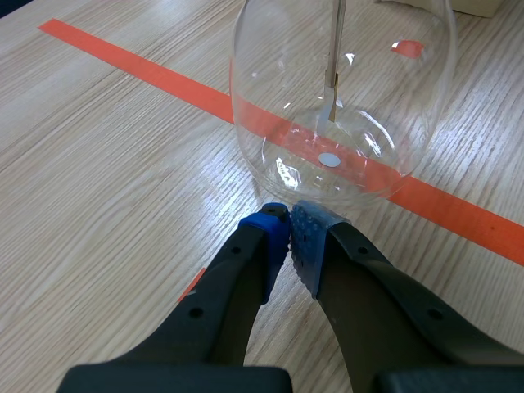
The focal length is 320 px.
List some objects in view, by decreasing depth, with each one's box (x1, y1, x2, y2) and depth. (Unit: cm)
clear plastic cup: [230, 0, 456, 208], 20.1 cm
orange tape strip: [40, 20, 524, 265], 14.6 cm

